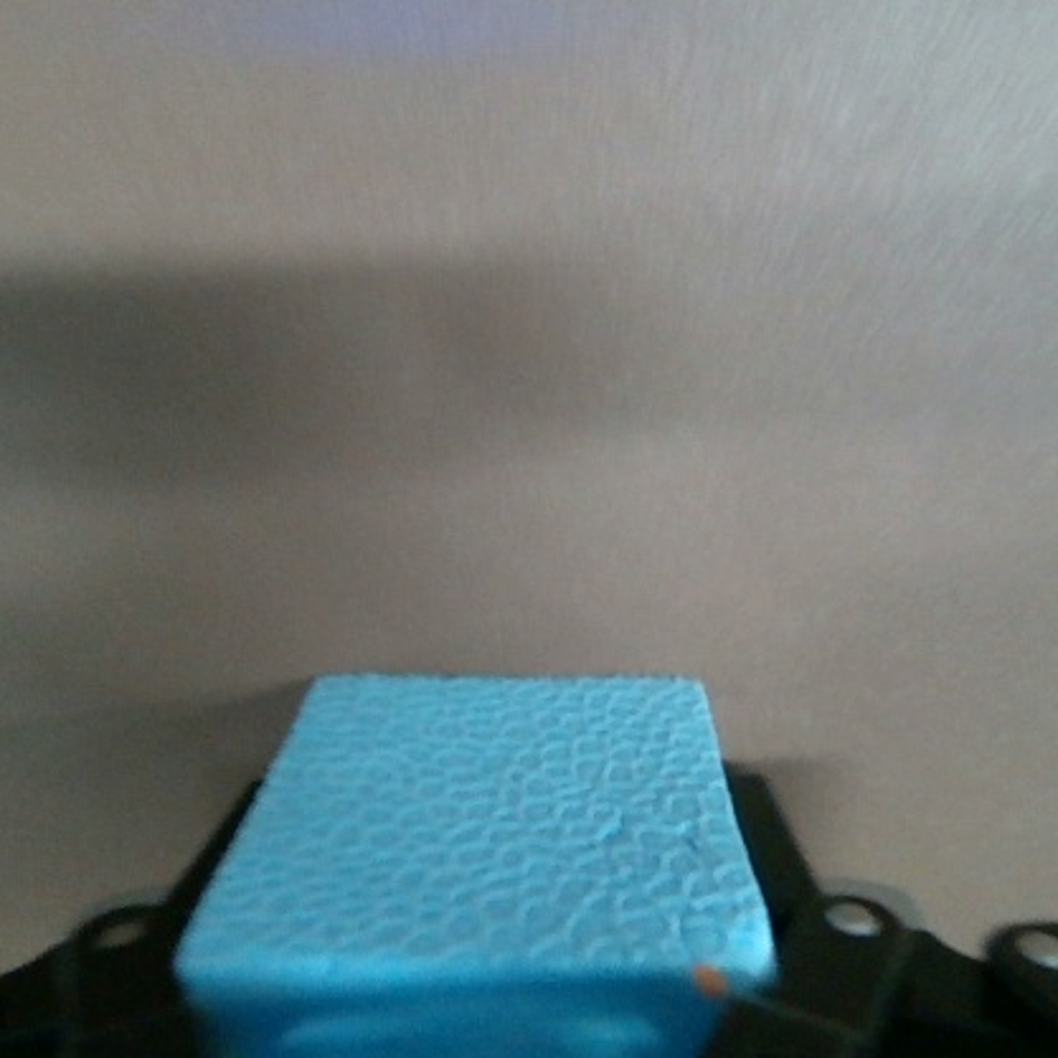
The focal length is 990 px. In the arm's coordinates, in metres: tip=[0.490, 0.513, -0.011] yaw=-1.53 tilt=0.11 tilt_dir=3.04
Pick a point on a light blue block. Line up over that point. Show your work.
Light blue block: pixel (478, 866)
Where the gripper would land: (511, 810)
Gap right in the image ≈ 0.000 m
Gap up in the image ≈ 0.027 m, after correcting for the viewing angle (in raw pixels, the point is below the landing spot)
Image right, in the arm's axes = (cos(yaw), sin(yaw)) = (cos(-1.53), sin(-1.53)) = (0.041, -0.999)
Image up, in the arm's axes = (-sin(yaw), cos(yaw)) = (0.999, 0.041)
Move = gap right × image right + gap up × image up = 0.000 × (0.041, -0.999) + 0.027 × (0.999, 0.041) = (0.027, 0.001) m
New position = tip + move = (0.490, 0.513) + (0.027, 0.001) = (0.517, 0.514) m
Distance to move = √(0.027² + 0.001²) = 0.027 m
Lined up before moving (within 0.02 m)? 0.027 ≥ 0.02, so no
